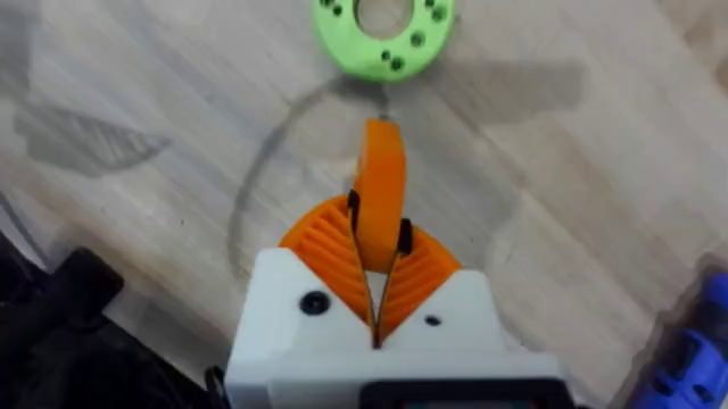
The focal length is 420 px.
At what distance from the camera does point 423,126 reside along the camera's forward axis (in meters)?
0.295

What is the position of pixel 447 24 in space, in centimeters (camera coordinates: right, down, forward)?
(4.8, -10.6, 25.4)

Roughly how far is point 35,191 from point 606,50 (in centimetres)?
42.3

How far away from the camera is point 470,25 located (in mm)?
274

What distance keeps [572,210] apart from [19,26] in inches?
16.05

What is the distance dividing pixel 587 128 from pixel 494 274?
12.7 cm

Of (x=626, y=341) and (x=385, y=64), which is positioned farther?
(x=626, y=341)

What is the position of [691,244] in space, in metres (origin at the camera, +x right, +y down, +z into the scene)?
(0.246, 0.036, 0.317)

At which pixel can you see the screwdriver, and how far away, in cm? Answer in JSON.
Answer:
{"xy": [688, 359], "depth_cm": 31.4}

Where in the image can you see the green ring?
[385, 34]

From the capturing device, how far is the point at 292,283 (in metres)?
0.147

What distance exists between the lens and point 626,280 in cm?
32.7

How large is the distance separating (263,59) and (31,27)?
15.7cm

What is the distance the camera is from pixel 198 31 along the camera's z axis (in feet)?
0.913

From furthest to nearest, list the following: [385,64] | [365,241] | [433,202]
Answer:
[433,202] → [385,64] → [365,241]

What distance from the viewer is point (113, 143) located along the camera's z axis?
0.303m

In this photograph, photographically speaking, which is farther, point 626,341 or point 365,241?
point 626,341

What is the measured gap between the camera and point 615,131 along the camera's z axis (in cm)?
29.3

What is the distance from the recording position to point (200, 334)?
1.142 feet
